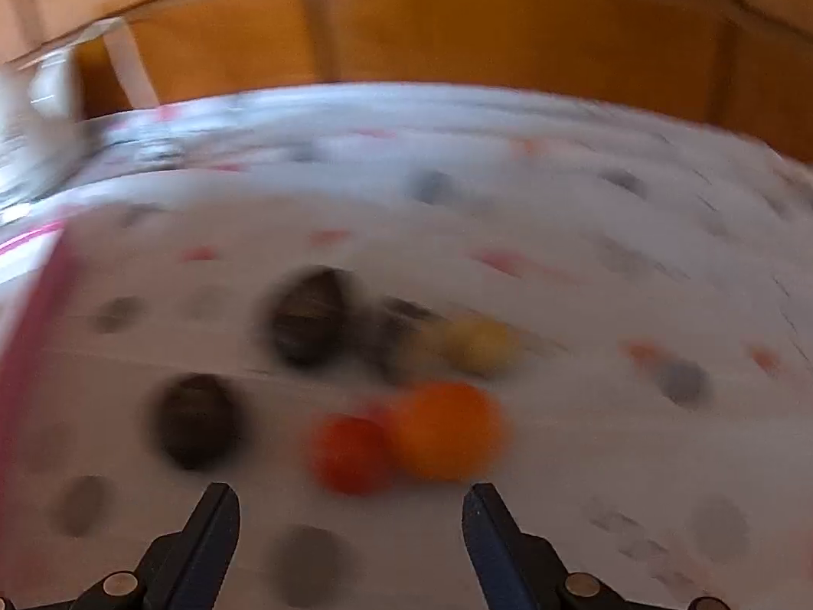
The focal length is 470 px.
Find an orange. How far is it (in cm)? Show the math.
Pixel: (446, 427)
Edges: (390, 431), (503, 431)
Apparent span = 503 - 390 = 113 px
Physical span ≈ 3.9 cm
Depth = focal length · physical span / apparent span = 470 · 3.9 / 113 = 16.2 cm
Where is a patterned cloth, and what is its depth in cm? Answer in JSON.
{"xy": [736, 399], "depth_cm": 17.0}
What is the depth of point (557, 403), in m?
0.186
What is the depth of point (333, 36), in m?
0.367
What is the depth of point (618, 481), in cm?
16.0
